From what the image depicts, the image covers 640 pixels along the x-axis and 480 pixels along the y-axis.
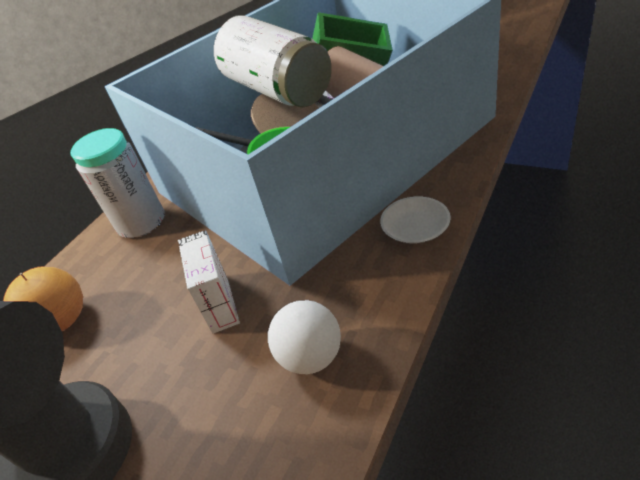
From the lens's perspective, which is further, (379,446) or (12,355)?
(379,446)

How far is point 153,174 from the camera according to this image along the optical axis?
2.355 ft

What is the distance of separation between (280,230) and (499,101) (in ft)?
1.426

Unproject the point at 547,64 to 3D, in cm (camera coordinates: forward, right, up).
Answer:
(180.4, 80.0, 61.7)

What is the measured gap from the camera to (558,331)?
153.5cm

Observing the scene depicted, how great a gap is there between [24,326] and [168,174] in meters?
0.336

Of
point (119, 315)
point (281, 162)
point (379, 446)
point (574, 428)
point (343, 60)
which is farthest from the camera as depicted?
point (574, 428)

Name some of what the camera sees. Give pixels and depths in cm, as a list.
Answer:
- box (208, 282): 49.5 cm
- jar (118, 182): 62.3 cm

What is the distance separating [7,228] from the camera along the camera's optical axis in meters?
2.504

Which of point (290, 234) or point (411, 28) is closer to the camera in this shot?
point (290, 234)

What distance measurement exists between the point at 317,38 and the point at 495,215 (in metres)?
1.412

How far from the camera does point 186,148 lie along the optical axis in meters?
0.555

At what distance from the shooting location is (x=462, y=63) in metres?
0.625

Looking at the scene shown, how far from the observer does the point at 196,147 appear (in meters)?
0.530

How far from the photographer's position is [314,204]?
54.3cm

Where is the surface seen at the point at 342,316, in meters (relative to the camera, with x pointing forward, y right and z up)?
(0.526, 0.023, -0.078)

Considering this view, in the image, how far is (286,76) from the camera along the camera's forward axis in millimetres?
578

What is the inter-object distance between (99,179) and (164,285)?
0.149 metres
